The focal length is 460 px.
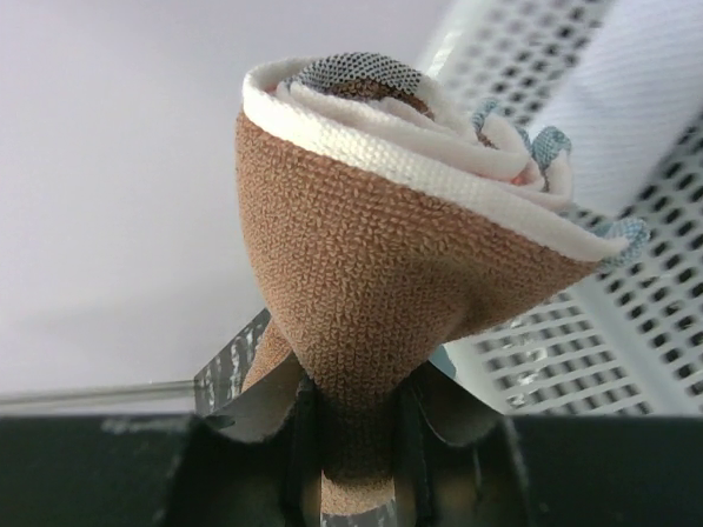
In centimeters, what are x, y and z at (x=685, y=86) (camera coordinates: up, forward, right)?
(7.8, 19.8, 14.7)

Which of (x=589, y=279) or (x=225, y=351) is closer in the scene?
(x=589, y=279)

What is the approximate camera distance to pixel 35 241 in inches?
16.98

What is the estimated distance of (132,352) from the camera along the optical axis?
78.9cm

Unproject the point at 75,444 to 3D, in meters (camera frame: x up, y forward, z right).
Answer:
(-0.013, 0.033, -0.020)

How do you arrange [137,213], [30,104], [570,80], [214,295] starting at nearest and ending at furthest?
[570,80] < [30,104] < [137,213] < [214,295]

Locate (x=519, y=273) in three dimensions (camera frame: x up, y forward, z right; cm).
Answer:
(-0.2, 8.2, 3.0)

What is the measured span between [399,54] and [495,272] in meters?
0.280

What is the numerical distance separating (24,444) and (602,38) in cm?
26.3

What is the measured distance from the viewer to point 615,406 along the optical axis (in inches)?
8.57

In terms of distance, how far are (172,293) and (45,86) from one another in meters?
0.353

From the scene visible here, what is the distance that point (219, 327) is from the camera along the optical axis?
2.515 feet

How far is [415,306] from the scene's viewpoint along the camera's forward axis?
0.282 feet

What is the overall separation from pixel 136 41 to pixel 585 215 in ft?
0.885

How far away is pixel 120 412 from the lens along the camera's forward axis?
95.3 cm

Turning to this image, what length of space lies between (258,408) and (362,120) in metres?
0.055

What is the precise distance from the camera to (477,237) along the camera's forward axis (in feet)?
0.256

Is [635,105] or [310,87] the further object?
[635,105]

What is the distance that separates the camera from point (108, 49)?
272 millimetres

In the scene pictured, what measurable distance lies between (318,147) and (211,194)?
36.8 cm

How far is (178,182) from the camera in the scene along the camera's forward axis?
0.399m

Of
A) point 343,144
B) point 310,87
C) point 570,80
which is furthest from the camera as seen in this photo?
point 570,80

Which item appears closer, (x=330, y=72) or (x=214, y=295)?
(x=330, y=72)
